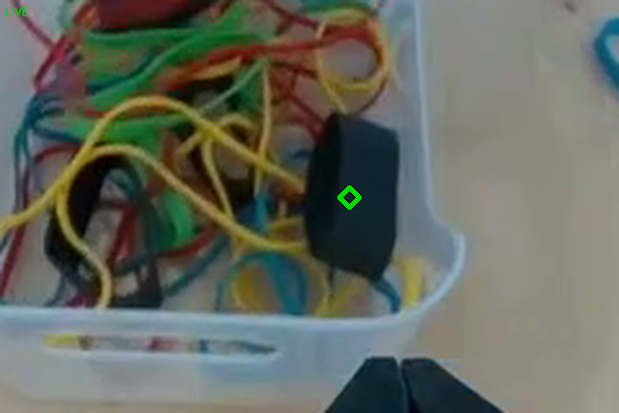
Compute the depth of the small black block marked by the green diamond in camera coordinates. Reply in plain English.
Judging by eye, the small black block marked by the green diamond is 241 mm from the camera.
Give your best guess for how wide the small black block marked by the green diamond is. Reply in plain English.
The small black block marked by the green diamond measures 27 mm across.
